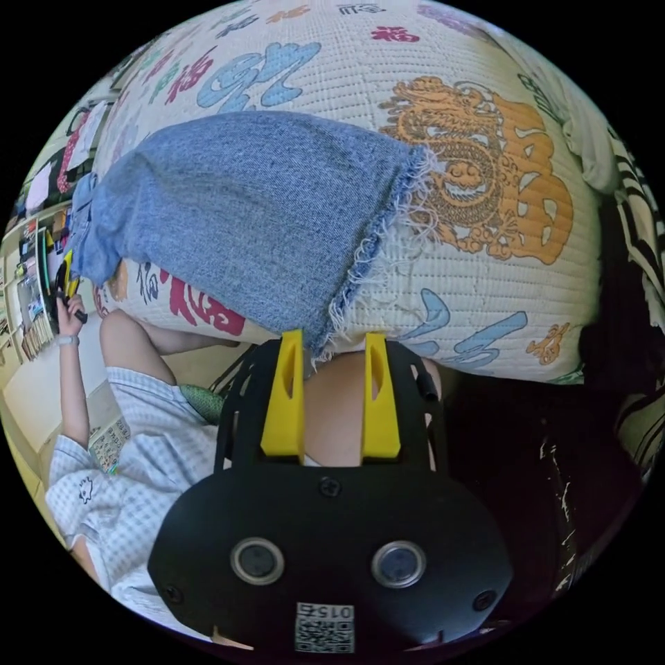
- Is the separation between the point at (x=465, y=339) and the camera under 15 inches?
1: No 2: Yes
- 2
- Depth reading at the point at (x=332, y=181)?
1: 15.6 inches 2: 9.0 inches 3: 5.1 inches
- 3
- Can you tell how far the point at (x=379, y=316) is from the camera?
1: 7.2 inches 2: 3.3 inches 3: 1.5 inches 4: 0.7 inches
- 1
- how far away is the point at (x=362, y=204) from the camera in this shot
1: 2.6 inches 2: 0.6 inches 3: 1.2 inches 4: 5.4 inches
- 4
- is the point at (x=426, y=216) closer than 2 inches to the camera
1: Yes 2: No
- 2
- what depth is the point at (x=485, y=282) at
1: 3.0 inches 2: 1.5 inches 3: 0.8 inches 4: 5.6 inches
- 4
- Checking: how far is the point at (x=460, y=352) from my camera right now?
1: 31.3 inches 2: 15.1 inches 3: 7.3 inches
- 3
